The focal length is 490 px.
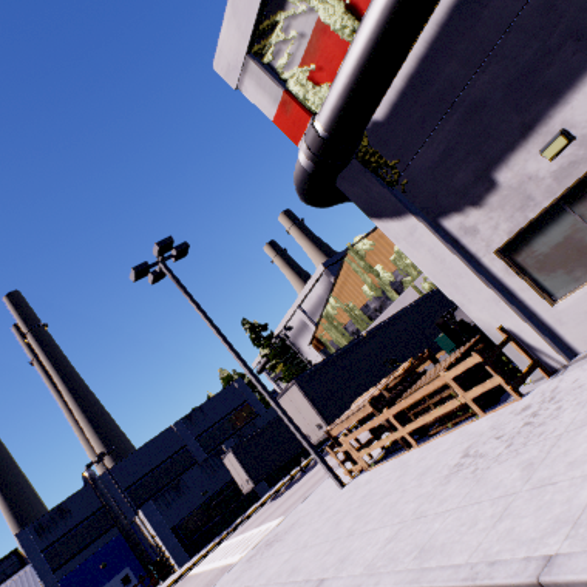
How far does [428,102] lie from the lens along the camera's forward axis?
10.2 metres

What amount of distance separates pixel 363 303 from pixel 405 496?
100.0ft

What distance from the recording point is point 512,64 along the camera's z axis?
29.4 ft

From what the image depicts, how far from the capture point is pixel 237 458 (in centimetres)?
3174

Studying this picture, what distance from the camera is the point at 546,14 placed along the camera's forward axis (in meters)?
8.35

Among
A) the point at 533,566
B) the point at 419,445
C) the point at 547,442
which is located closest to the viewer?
the point at 533,566

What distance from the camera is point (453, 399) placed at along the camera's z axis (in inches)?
467

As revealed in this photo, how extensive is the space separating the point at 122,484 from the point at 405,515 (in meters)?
40.1

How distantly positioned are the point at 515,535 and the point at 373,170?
8.07 metres

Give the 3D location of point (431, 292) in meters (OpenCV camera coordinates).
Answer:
(7.28, -0.01, 28.37)

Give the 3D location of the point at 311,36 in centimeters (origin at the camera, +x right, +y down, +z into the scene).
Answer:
(31, -570, 1127)

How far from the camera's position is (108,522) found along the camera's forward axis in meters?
40.4

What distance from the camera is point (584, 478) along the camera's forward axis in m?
5.59

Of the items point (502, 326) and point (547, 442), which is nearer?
point (547, 442)

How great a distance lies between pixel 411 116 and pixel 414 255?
119 inches

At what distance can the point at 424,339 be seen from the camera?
1041 inches

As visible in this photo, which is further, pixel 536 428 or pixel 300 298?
pixel 300 298

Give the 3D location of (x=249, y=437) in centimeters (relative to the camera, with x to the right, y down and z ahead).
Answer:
(-311, 966, 3269)

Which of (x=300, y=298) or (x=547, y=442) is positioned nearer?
(x=547, y=442)

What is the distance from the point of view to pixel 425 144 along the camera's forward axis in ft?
34.9

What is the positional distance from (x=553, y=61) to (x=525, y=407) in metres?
5.75

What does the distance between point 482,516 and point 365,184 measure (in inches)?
298

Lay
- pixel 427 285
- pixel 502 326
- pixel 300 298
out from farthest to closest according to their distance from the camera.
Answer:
pixel 300 298 → pixel 427 285 → pixel 502 326
